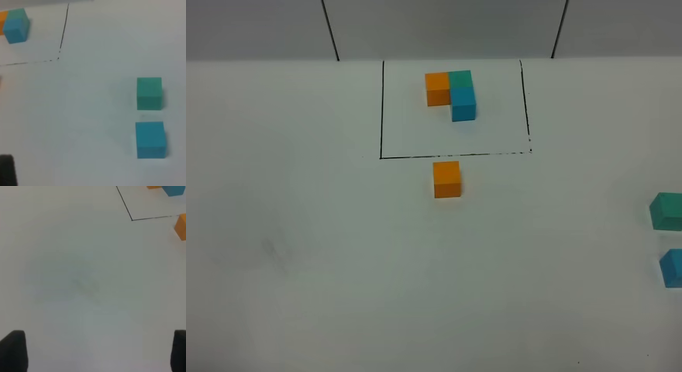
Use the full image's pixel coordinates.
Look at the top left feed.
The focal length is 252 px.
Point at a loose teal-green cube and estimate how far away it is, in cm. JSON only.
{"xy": [150, 93], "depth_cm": 40.4}
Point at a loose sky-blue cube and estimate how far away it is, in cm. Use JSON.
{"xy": [150, 140], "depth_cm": 35.2}
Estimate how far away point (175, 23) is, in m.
0.563
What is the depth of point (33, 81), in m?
0.504
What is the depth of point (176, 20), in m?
0.570
